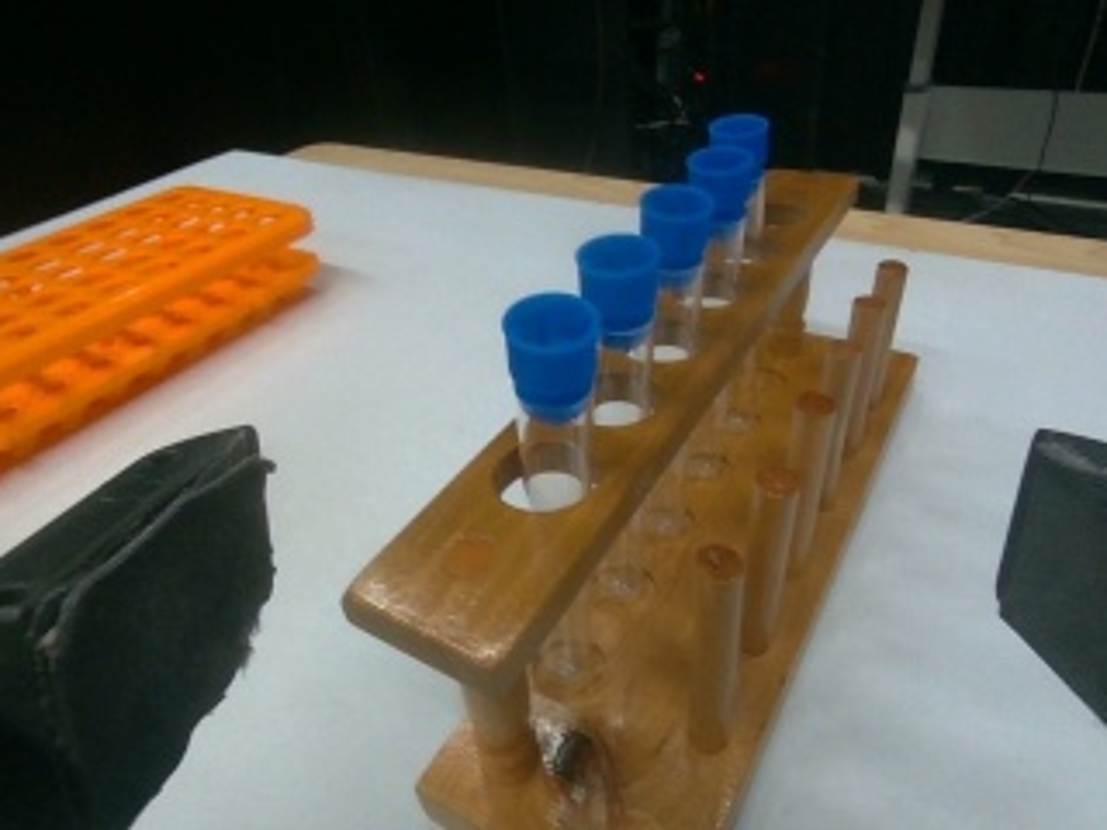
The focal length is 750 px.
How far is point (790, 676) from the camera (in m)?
0.20
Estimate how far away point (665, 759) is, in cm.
17.8
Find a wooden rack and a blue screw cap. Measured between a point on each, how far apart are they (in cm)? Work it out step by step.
Wooden rack: pixel (472, 586), depth ~ 13.4 cm
Blue screw cap: pixel (676, 205), depth ~ 17.1 cm
Offset across the image ~ 8.9 cm
Depth offset = 17.1 - 13.4 = 3.7 cm
Total distance = sqrt(offset across the image**2 + depth offset**2) = sqrt(8.9**2 + 3.7**2) = 9.6 cm
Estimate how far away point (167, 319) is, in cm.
37.3
